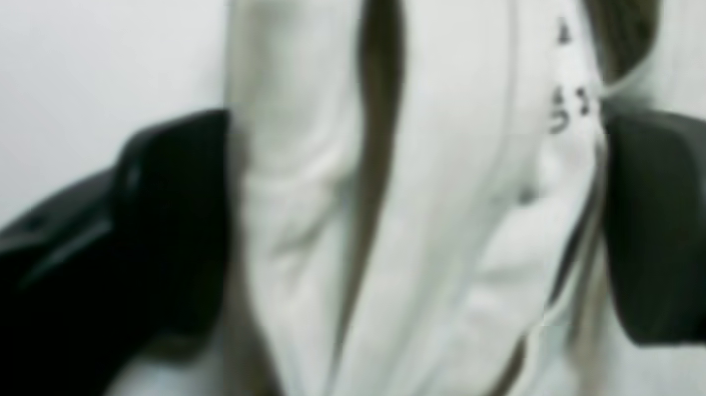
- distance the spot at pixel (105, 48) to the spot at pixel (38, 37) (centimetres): 1
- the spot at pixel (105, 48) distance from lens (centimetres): 10
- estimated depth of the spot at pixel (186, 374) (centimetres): 12
